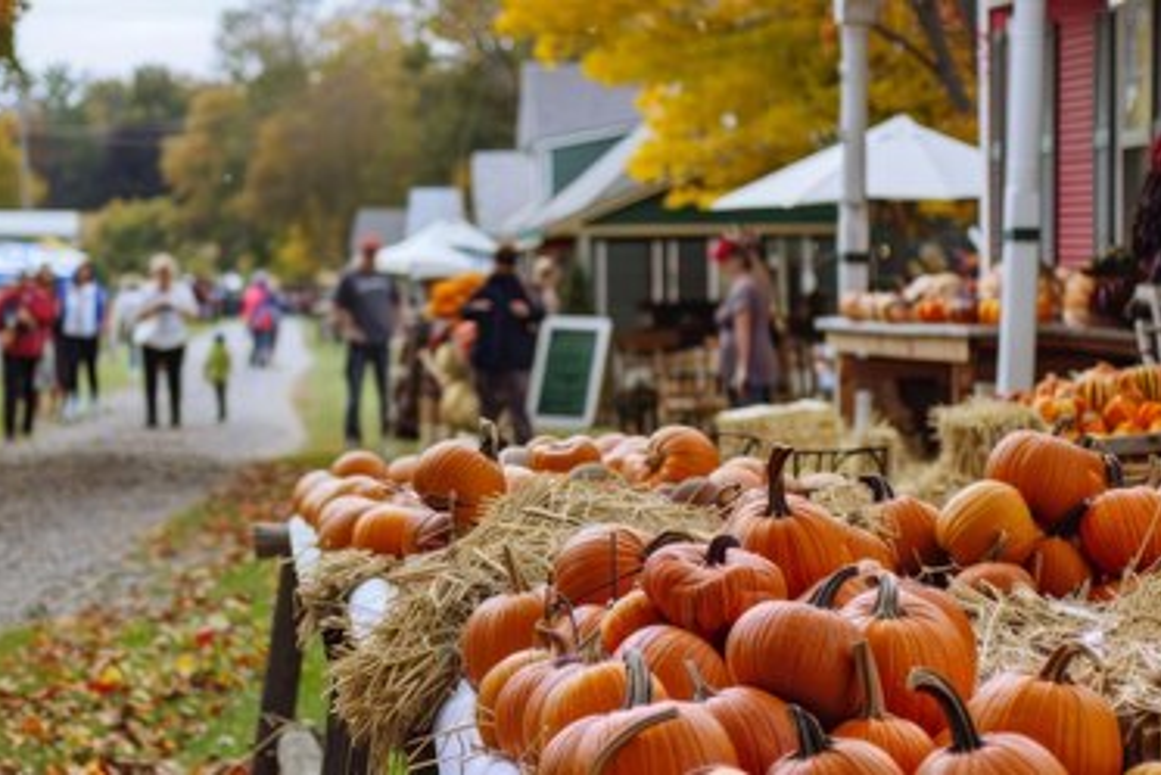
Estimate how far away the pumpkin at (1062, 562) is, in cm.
612.1
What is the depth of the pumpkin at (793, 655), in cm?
461.3
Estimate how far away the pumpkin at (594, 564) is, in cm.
573.0
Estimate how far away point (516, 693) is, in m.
5.102
